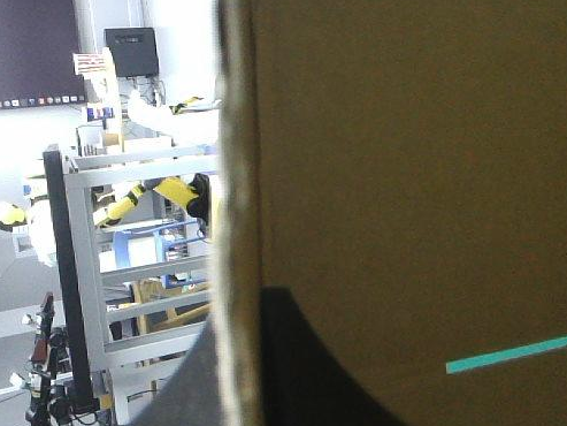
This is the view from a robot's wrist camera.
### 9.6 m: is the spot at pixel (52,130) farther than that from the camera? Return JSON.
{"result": false}

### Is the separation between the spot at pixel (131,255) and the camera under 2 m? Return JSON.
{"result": false}

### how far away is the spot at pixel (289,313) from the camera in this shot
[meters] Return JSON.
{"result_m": 0.10}

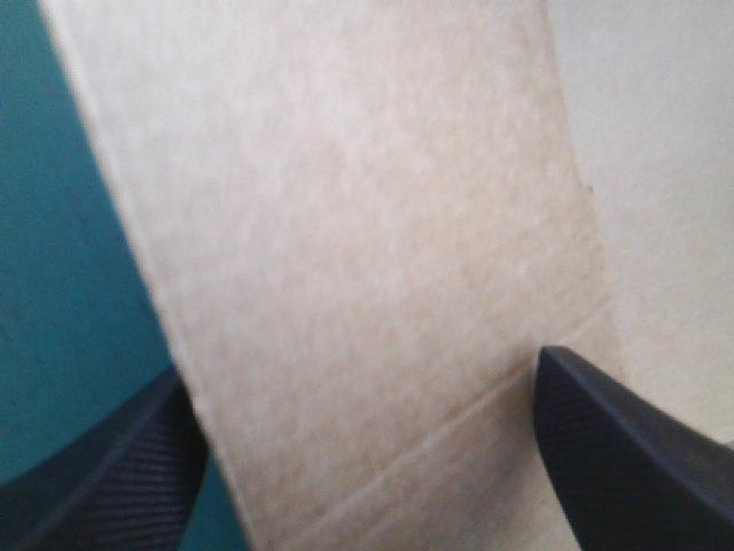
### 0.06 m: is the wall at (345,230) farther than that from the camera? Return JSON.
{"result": true}

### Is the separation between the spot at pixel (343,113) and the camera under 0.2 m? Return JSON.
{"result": true}

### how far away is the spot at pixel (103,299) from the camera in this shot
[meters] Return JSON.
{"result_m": 0.19}

